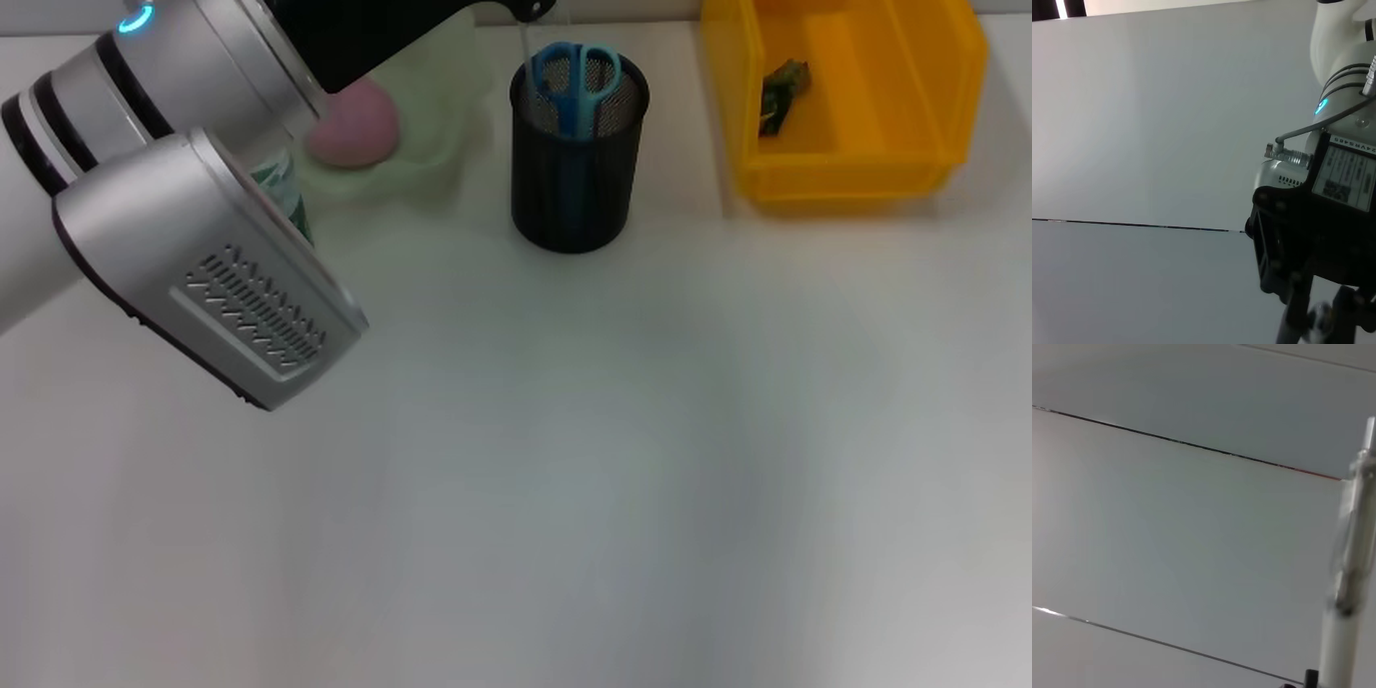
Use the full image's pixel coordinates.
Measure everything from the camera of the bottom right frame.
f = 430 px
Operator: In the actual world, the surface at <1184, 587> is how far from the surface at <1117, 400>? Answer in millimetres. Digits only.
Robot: 374
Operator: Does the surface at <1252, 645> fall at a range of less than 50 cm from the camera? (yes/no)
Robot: No.
